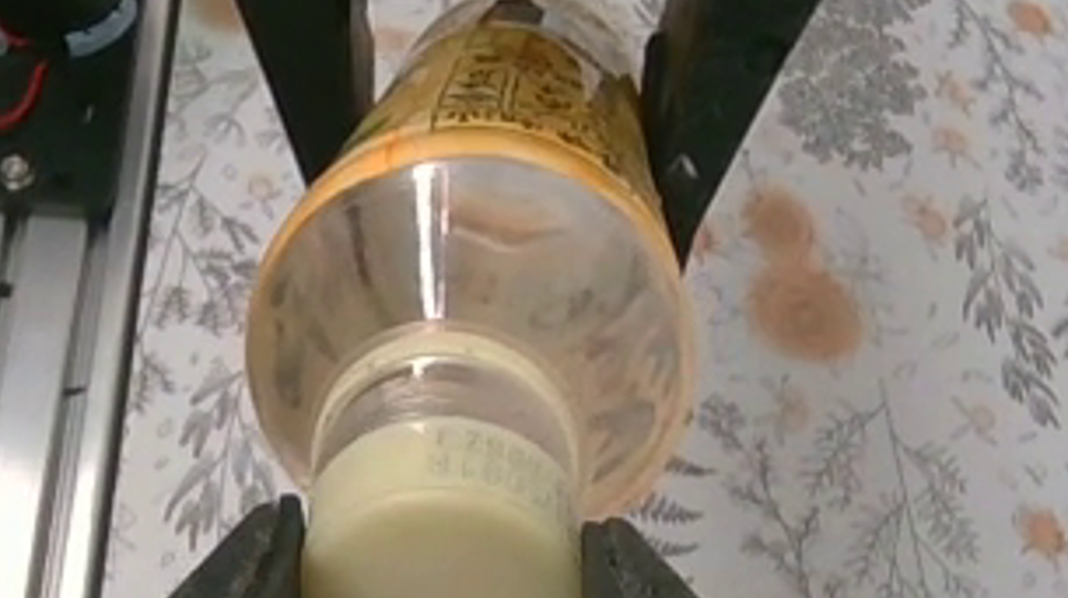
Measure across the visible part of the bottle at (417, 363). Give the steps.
Physical size: about 5.7 cm
Edges: (257, 402), (683, 299)
Size in the image = sqrt((683 - 257)^2 + (402 - 299)^2) = 438 px
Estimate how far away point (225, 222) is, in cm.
52.2
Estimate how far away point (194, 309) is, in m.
0.503
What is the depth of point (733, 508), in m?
0.495
